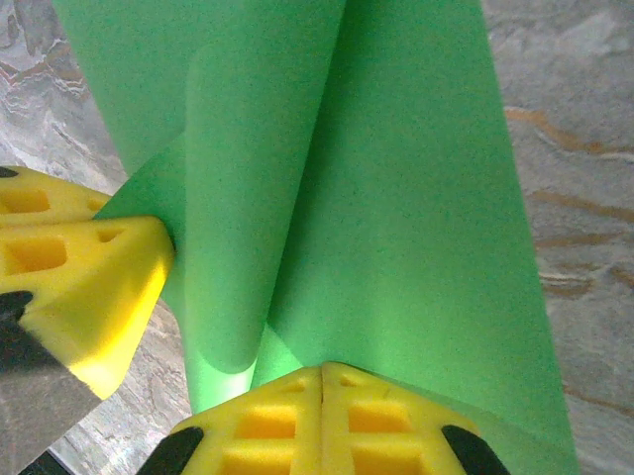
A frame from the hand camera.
Question: Figure out whether the surface at 73,422 or the surface at 486,243 is nearer the camera. Tell me briefly.
Answer: The nearer one is the surface at 486,243.

Question: Quick one: depth of the green sheet at 406,198? Tell me briefly.
Answer: 2.6 in or so.

Question: What's the range from the camera to the surface at 191,291? Tell me briefly.
Answer: It's about 3.7 in away.

Question: Quick one: depth of the surface at 455,226? Tell me briefly.
Answer: 2.5 in or so.

Question: The surface at 77,451 is less than 17 in from camera, true?
Answer: Yep.

Question: The green sheet at 406,198 from the surface at 455,226, distance? Tell me briefly.
Answer: It's about 0.4 in.

Question: How far apart, point to point, are the surface at 191,291 and the surface at 223,215? Tell me briefly.
Answer: ~1.1 in

